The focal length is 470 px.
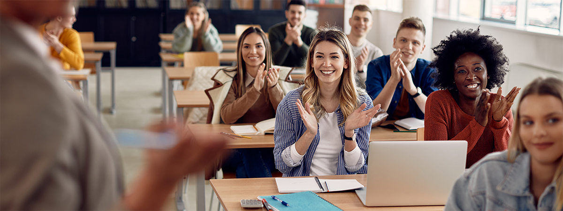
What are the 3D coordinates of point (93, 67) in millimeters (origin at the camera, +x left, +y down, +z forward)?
(2635, -530, 6605)

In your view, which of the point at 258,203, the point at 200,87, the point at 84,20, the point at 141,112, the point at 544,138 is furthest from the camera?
the point at 84,20

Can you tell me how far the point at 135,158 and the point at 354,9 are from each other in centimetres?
239

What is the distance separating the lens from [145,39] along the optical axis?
31.1ft

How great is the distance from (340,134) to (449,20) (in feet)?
14.3

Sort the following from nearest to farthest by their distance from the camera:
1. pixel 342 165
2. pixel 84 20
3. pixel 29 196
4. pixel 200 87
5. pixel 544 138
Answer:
pixel 29 196
pixel 544 138
pixel 342 165
pixel 200 87
pixel 84 20

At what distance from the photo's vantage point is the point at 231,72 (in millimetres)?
2977

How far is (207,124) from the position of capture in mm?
2863

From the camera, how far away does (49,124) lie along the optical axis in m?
0.54

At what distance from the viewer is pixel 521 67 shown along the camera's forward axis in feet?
13.6

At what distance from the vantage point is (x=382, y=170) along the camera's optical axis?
1.48 meters

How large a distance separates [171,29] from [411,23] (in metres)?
7.21

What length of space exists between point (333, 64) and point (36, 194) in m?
1.76

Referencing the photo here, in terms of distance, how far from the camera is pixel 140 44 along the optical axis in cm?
948

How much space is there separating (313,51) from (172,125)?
1.72 meters

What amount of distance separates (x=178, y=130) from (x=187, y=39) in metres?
5.18

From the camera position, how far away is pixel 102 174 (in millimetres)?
596

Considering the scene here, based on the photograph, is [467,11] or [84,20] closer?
[467,11]

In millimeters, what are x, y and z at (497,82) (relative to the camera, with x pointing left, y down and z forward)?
(-955, -101, 2086)

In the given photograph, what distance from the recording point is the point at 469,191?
1.13 m

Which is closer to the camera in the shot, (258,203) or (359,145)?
(258,203)

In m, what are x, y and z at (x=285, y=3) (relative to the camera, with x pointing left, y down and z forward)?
(-0.08, -2.10, 9.71)

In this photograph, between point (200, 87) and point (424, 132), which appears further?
point (200, 87)
